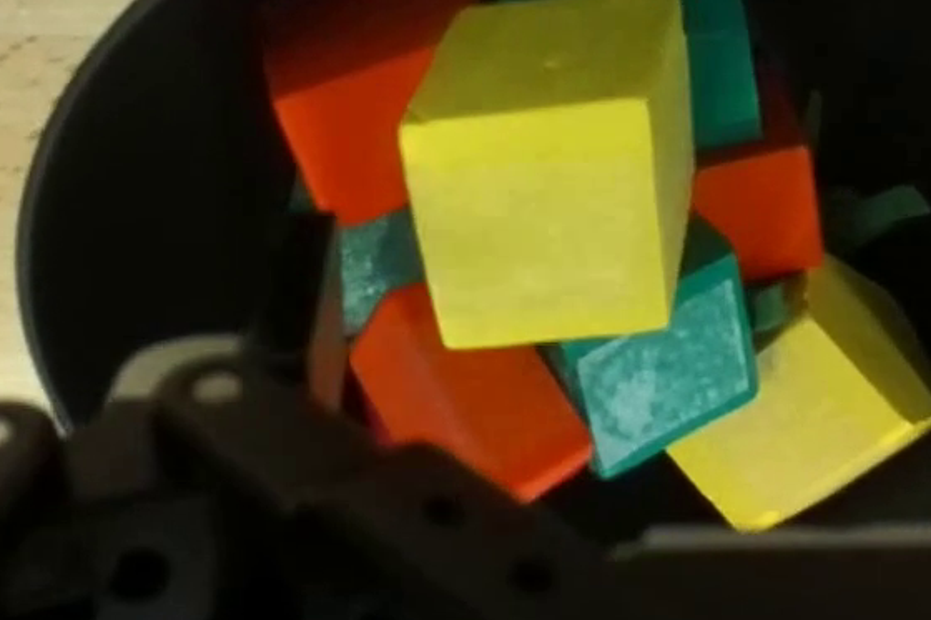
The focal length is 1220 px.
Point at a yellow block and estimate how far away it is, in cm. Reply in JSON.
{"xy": [544, 125], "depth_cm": 14.1}
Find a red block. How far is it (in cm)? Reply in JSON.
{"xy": [353, 34], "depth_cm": 18.0}
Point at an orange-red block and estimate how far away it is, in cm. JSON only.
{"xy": [752, 196], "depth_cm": 19.6}
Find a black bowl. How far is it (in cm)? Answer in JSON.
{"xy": [900, 22], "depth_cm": 19.7}
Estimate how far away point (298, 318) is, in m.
0.13
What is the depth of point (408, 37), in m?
0.18
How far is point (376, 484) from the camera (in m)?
0.09
